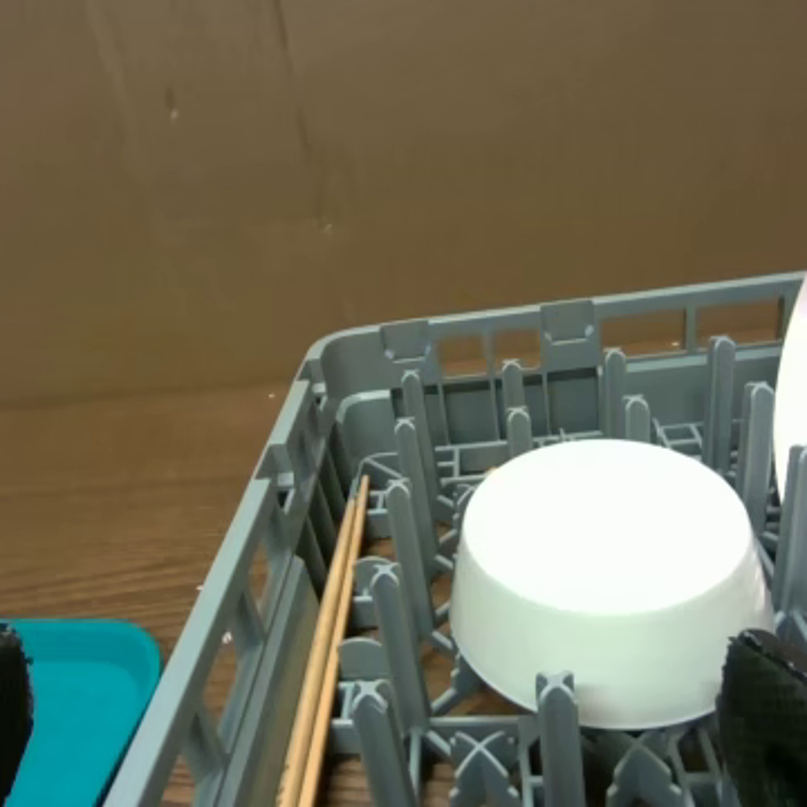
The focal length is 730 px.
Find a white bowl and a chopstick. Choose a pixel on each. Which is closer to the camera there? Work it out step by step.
White bowl: pixel (610, 586), depth ≈ 22.6 cm
Chopstick: pixel (346, 545), depth ≈ 38.3 cm
Compare the depths: 22.6 < 38.3
Closer: white bowl
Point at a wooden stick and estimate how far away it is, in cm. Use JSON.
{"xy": [346, 597], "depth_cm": 35.1}
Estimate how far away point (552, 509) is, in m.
0.263
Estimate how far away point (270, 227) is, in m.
0.600
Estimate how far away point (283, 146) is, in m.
0.570
